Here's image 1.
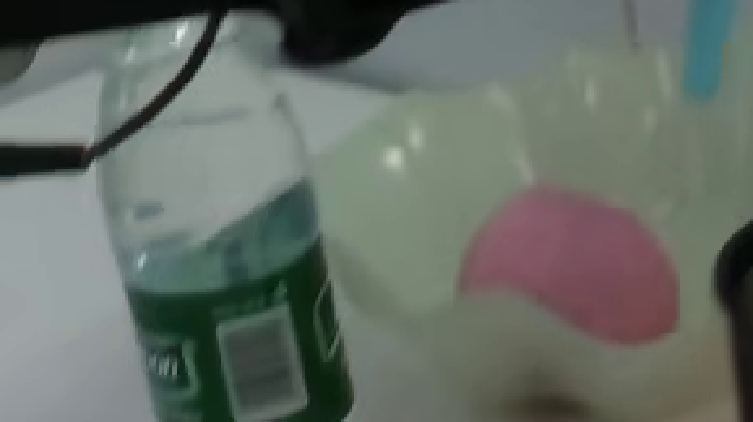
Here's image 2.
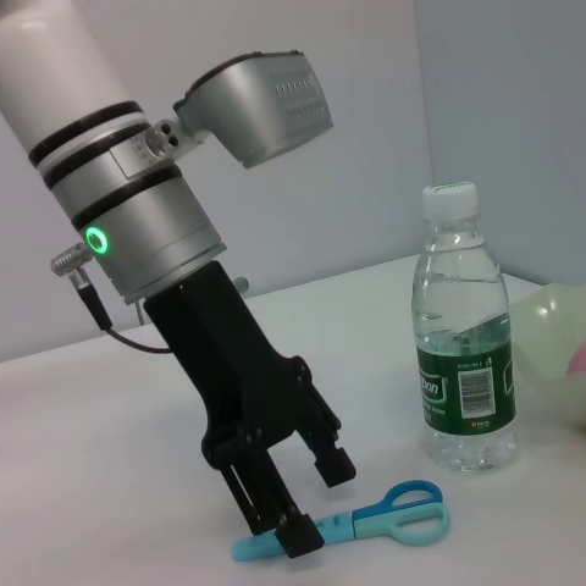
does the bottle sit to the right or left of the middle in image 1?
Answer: left
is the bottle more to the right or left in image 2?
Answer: right
